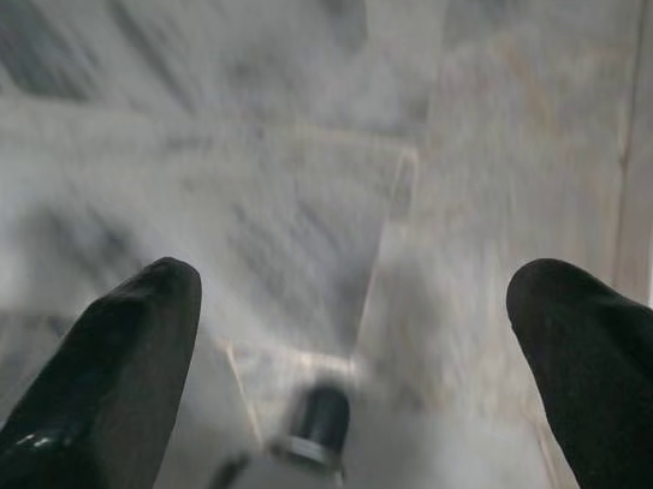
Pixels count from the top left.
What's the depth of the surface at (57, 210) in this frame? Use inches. about 27.9 in
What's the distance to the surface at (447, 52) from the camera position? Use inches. about 29.5 in
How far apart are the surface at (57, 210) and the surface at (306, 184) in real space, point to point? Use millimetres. about 364 mm
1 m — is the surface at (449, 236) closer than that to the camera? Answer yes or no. yes
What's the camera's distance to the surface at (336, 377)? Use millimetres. about 650 mm
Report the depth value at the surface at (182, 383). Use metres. about 0.091 m
